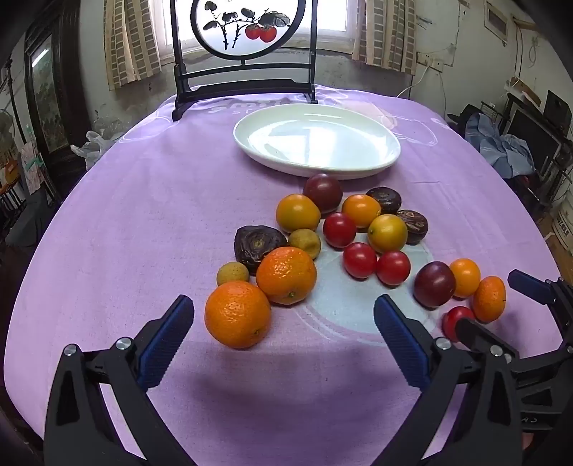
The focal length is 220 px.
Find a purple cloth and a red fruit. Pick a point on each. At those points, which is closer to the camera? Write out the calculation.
Purple cloth: pixel (144, 232), depth ≈ 21.1 cm
Red fruit: pixel (359, 257), depth ≈ 17.0 cm
Compare the depths: 17.0 < 21.1
Closer to the camera: red fruit
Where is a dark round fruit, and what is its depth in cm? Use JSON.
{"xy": [434, 282], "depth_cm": 14.2}
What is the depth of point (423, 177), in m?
0.285
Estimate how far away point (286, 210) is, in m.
0.195
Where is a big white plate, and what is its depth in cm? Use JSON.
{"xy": [301, 139], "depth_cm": 33.0}
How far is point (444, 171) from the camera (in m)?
0.301
